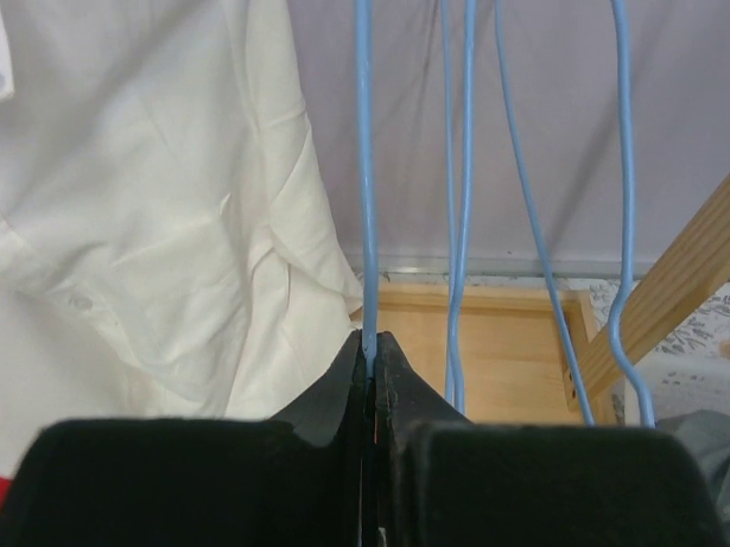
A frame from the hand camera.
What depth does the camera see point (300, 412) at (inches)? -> It's about 3.3 inches away.
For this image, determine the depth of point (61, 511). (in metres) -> I'd say 0.031 metres.
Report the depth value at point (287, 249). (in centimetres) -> 41.9 centimetres, roughly.
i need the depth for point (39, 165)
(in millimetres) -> Approximately 279 millimetres.
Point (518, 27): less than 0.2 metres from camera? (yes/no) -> No.
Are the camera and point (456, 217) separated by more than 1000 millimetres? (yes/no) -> No.
